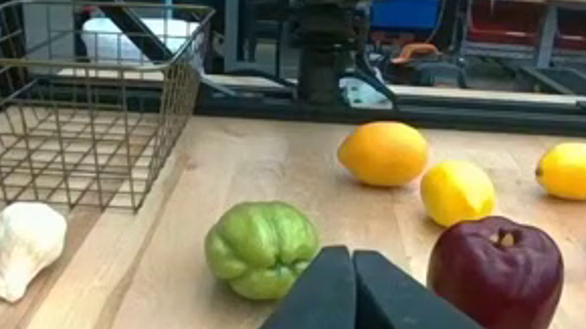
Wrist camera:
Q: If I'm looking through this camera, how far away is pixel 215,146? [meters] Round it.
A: 0.68 m
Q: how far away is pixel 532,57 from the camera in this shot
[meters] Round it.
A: 3.60 m
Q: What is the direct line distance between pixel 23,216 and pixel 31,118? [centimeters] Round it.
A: 34 cm
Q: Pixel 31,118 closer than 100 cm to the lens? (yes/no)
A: Yes
